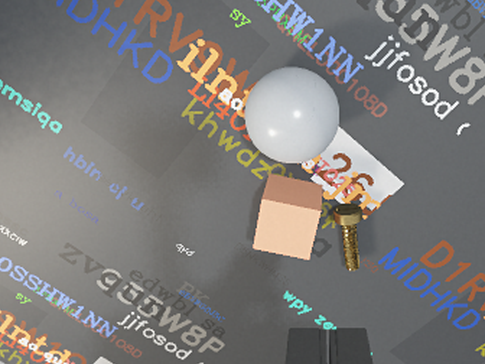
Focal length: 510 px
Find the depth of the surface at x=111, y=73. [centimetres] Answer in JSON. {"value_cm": 26.2}
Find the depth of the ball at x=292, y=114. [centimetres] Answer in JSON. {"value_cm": 21.2}
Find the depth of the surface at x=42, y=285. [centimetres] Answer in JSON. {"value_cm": 33.1}
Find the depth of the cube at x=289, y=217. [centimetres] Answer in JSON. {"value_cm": 24.7}
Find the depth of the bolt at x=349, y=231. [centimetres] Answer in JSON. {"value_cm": 26.5}
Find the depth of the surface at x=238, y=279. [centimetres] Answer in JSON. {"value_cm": 30.5}
